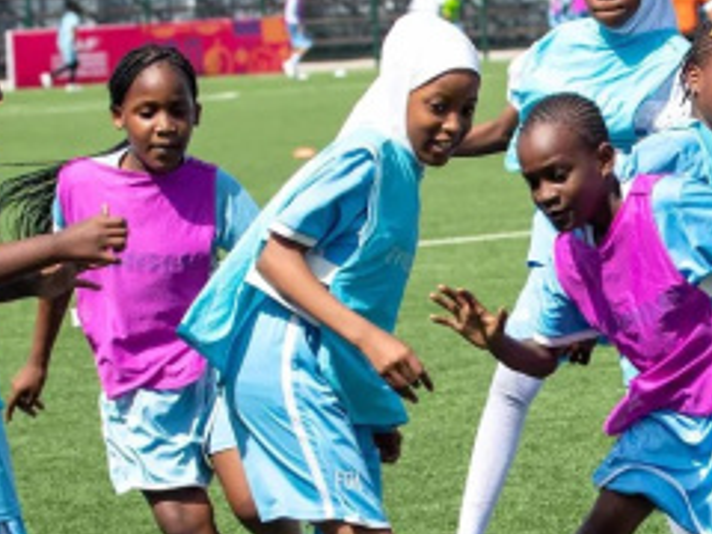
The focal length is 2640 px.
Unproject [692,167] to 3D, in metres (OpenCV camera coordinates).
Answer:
(0.79, -0.23, 6.18)

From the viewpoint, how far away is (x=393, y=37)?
5.71 metres

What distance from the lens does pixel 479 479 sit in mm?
7547

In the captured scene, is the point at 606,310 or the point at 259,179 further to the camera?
the point at 259,179

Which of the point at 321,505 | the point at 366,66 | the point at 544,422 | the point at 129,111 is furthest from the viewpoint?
the point at 366,66

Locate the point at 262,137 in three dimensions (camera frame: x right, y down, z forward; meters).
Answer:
(-0.97, -1.34, 27.46)

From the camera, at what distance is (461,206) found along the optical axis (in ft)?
62.4

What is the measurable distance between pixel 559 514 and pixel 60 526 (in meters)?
1.69

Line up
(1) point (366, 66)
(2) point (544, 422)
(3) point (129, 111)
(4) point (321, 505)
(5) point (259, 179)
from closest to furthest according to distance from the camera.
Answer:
(4) point (321, 505) → (3) point (129, 111) → (2) point (544, 422) → (5) point (259, 179) → (1) point (366, 66)

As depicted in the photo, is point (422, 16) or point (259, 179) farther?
point (259, 179)

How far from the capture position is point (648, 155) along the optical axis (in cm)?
624

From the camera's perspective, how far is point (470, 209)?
1877 cm

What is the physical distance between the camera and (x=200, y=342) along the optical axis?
19.0 feet

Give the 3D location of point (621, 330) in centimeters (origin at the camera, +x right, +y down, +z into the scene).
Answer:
(59, 14, 589)

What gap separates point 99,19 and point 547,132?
40022 mm

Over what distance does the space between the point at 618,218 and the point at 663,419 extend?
47 cm

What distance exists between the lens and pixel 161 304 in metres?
6.70

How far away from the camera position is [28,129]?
31.0 metres

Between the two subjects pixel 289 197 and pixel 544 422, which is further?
pixel 544 422

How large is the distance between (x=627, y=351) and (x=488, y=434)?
1.78m

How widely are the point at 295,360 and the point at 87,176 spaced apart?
1.31 metres

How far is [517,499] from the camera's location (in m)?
8.93

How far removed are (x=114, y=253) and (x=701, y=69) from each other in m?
1.71
